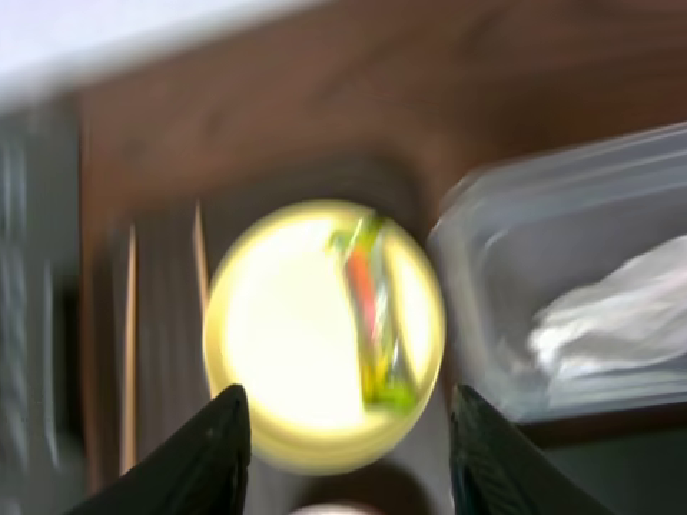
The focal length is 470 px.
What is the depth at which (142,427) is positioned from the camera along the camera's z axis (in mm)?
382

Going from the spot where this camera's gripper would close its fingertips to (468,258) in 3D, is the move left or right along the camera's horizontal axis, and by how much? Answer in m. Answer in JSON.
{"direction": "right", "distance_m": 0.092}

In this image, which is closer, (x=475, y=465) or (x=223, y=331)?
(x=475, y=465)

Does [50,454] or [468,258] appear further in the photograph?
[50,454]

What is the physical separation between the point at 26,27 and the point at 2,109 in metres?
0.099

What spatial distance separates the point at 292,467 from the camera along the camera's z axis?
1.146 ft

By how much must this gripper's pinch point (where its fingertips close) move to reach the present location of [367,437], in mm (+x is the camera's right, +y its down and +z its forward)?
(17, 96, 241)

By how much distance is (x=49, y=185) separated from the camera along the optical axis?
1.359 feet

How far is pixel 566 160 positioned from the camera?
341 mm

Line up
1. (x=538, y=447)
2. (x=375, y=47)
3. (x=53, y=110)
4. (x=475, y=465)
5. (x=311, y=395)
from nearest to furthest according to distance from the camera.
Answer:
(x=475, y=465), (x=538, y=447), (x=311, y=395), (x=375, y=47), (x=53, y=110)

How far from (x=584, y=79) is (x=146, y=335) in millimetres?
407

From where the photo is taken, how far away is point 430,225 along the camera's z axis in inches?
13.85

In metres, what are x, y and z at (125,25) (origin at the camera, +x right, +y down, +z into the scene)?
(-0.209, -0.223, 0.441)

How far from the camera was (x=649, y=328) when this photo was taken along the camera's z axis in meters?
0.291

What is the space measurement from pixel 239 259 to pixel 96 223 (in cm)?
15.9

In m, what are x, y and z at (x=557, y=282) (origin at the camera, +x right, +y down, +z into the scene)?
(0.151, 0.018, 0.327)

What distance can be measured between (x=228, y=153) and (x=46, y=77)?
237 millimetres

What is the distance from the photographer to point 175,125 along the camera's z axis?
430mm

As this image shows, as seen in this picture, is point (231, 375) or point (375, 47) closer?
point (231, 375)

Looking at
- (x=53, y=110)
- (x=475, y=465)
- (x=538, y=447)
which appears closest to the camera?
(x=475, y=465)

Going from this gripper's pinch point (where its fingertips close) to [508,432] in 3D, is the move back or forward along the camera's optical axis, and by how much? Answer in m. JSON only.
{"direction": "back", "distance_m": 0.020}

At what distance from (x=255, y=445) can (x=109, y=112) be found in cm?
34.1

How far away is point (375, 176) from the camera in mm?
371

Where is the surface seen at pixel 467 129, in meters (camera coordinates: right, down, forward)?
(0.097, -0.101, 0.364)

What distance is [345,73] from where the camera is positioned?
0.398m

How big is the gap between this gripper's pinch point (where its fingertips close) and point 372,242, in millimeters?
266

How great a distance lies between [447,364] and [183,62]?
36.2 cm
